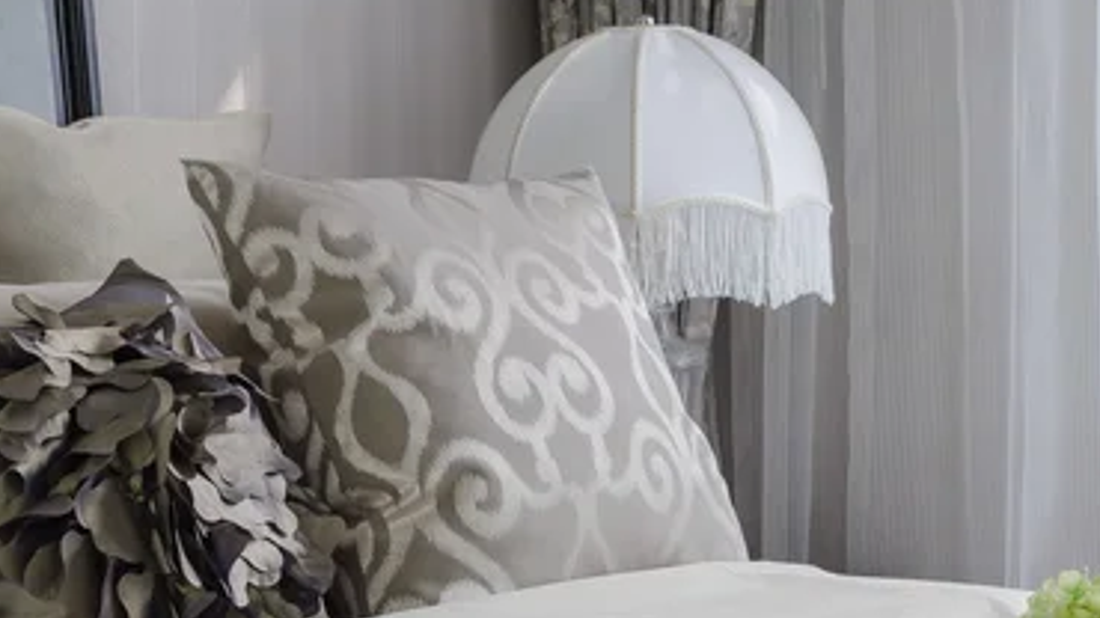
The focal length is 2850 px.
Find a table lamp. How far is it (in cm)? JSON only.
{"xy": [679, 167], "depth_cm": 320.7}
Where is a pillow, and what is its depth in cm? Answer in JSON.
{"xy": [465, 378], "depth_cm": 232.5}
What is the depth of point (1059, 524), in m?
3.564
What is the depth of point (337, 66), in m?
3.576
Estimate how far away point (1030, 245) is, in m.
3.534
